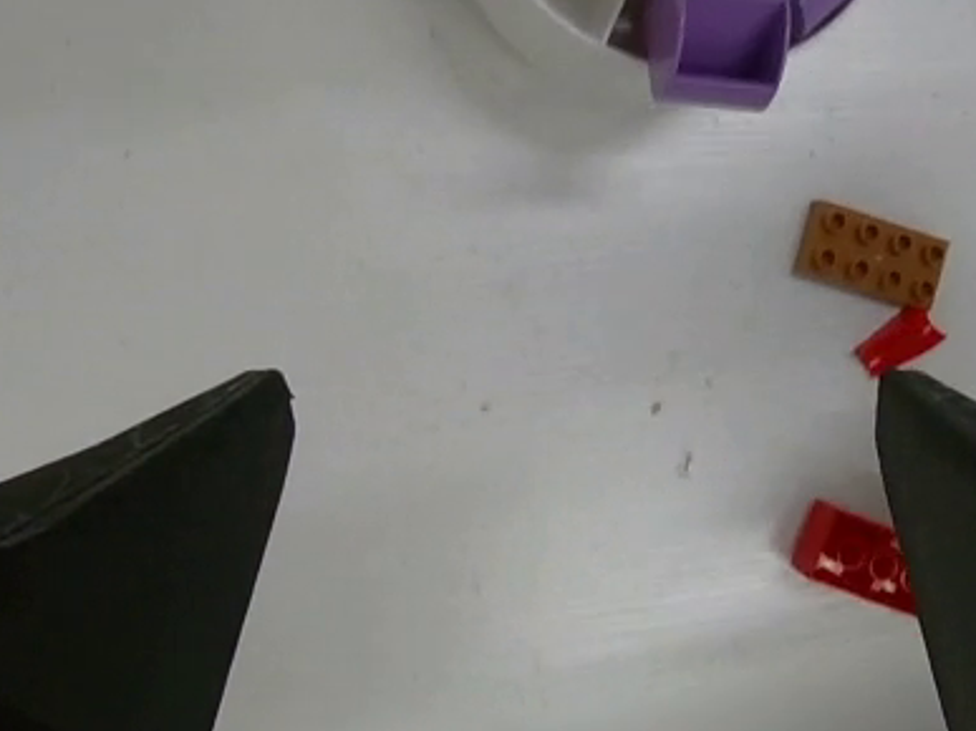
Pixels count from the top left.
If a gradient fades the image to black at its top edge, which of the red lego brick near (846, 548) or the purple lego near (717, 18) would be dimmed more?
The purple lego.
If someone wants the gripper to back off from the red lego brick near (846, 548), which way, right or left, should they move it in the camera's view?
Left.
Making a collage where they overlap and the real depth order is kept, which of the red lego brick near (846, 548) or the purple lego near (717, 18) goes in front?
The purple lego.
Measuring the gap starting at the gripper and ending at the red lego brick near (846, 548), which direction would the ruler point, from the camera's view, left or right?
Right.
